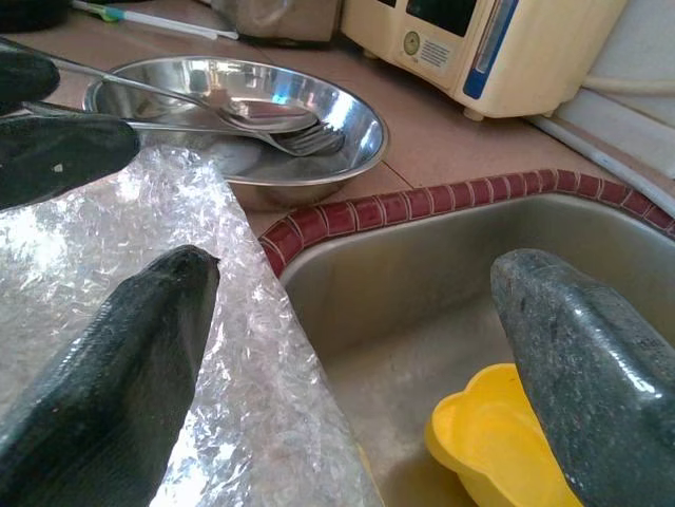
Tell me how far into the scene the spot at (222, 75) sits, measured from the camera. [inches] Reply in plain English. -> 11.1 in, roughly.
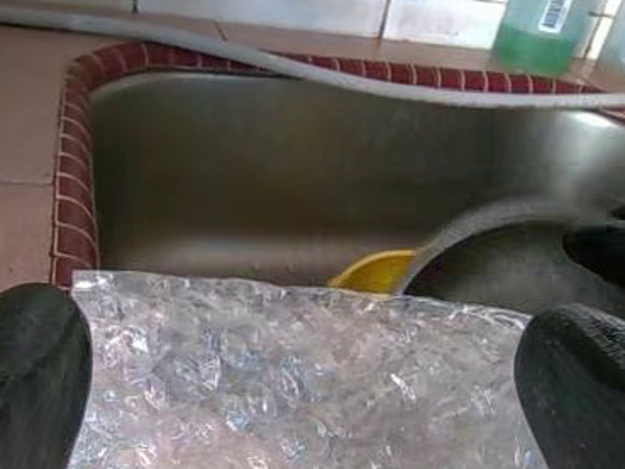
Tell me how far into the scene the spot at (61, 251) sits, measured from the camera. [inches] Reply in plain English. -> 8.8 in, roughly.
